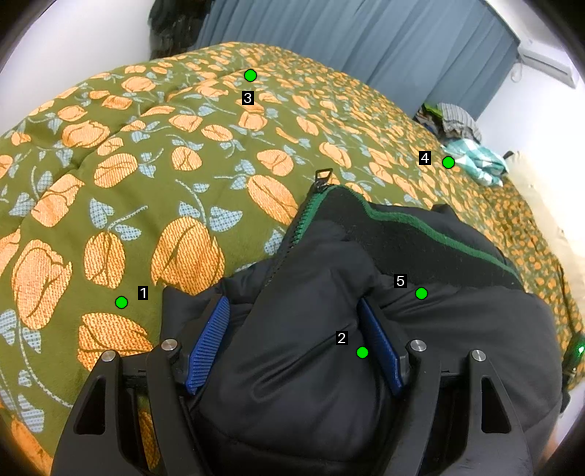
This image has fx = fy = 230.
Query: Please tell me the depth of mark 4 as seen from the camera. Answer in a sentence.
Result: From the viewpoint of this photo, mark 4 is 86.8cm away.
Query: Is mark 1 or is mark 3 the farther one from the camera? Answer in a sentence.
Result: When mark 1 and mark 3 are compared by camera distance, the farther is mark 3.
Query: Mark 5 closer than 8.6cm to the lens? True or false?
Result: False.
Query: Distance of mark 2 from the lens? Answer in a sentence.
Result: From the lens, mark 2 is about 8.7cm away.
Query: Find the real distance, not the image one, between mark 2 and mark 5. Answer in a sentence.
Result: The vector from mark 2 to mark 5 has a length of 5.8cm.
